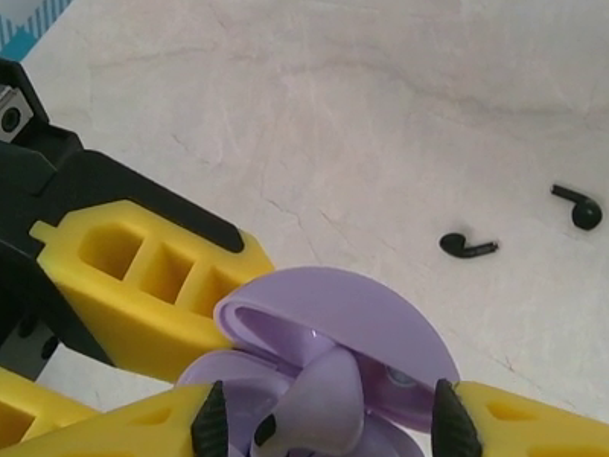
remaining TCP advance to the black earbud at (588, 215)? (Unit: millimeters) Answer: 216mm
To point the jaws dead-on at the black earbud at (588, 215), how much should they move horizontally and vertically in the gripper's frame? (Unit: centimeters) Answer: right: 14.4cm, then down: 8.4cm
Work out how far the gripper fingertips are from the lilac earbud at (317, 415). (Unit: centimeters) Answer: 0.4cm
